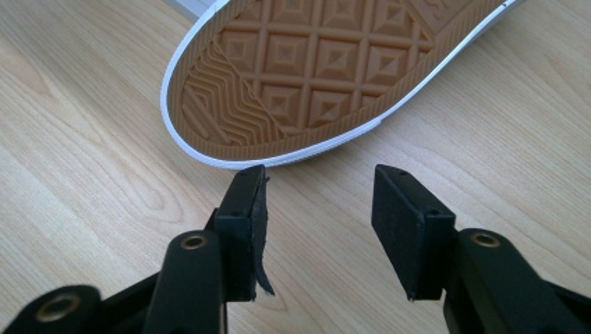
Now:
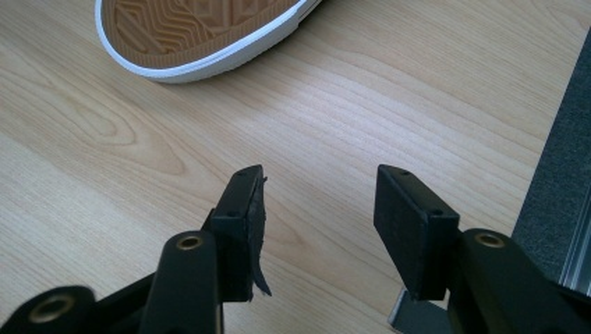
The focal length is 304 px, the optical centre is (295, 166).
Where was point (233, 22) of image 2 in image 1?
[308, 125]
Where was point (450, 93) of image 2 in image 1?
[524, 212]
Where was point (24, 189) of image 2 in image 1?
[64, 257]
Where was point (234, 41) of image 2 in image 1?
[307, 145]
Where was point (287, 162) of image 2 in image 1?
[339, 267]
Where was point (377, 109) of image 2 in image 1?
hidden
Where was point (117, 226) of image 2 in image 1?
hidden
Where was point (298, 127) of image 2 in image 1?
[355, 229]
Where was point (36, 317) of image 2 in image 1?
on the gripper
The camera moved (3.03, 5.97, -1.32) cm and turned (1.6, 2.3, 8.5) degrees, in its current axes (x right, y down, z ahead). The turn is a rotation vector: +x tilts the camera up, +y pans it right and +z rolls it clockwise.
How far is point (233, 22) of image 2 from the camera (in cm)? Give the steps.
In image 1: (308, 125)
Lens distortion: small
Corrected for the turn = (308, 125) rotated by (-1.6, -2.3, -8.5) degrees = (290, 133)
Shift in y = 133 − 22 = 111 px
Pixels from centre = 133 − 166 = -33 px
Depth = (focal length × move down − pixels from centre × move ahead) ÷ shift = (304 × 5.97 − (-33) × (-1.32)) ÷ 111 = (1814.88 − 43.56) ÷ 111 = 1771.32 ÷ 111 = 16.0 cm
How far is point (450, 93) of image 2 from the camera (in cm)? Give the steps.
In image 1: (524, 212)
Lens distortion: small
Corrected for the turn = (524, 212) rotated by (-1.6, -2.3, -8.5) degrees = (511, 187)
Shift in y = 187 − 93 = 94 px
Pixels from centre = 187 − 166 = 21 px
Depth = (focal length × move down − pixels from centre × move ahead) ÷ shift = (304 × 5.97 − 21 × (-1.32)) ÷ 94 = (1814.88 − (-27.72)) ÷ 94 = 1842.6 ÷ 94 = 19.6 cm
